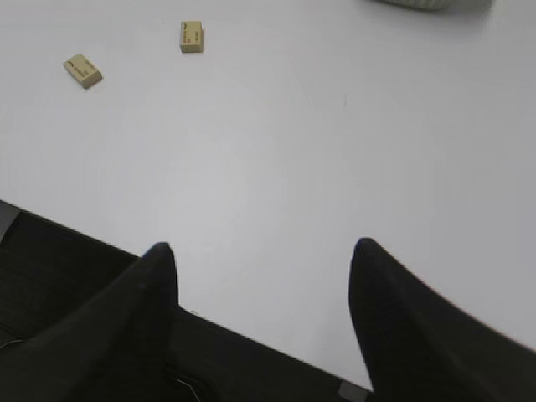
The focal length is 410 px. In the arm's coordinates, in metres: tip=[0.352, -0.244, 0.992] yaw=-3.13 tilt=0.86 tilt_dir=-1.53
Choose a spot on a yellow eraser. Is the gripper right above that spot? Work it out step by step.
Yellow eraser: at (79, 66)
Where the gripper would land: (272, 335)
Error right in the image ≈ -0.181 m
Error up in the image ≈ 0.249 m
Image right, in the arm's axes = (cos(yaw), sin(yaw)) = (cos(-3.13), sin(-3.13)) = (-1.000, -0.012)
Image up, in the arm's axes = (-sin(yaw), cos(yaw)) = (0.012, -1.000)
Move = error right × image right + error up × image up = -0.181 × (-1.000, -0.012) + 0.249 × (0.012, -1.000) = (0.184, -0.247) m
Target = tip + move = (0.352, -0.244) + (0.184, -0.247) = (0.536, -0.491) m
Distance to move = √(0.184² + (-0.247)²) = 0.308 m
Lined up (within 0.02 m)? 0.308 ≥ 0.02, so no
